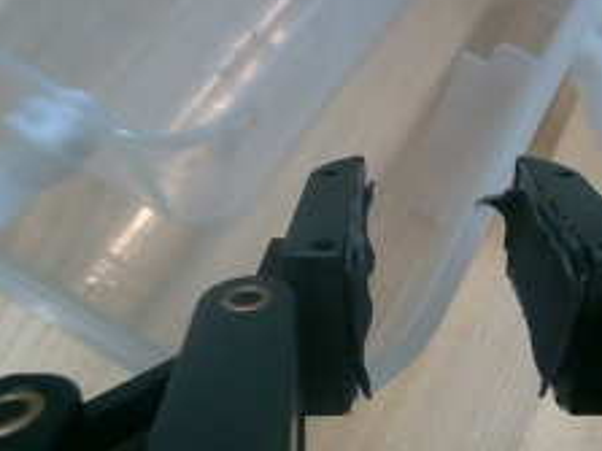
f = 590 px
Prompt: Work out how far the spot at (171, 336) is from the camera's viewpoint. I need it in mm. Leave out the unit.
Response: 209

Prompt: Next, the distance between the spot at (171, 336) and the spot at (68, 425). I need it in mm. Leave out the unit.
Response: 152

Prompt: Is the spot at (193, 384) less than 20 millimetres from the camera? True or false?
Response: false

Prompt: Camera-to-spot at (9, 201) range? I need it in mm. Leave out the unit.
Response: 229

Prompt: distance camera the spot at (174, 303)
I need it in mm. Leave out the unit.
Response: 214

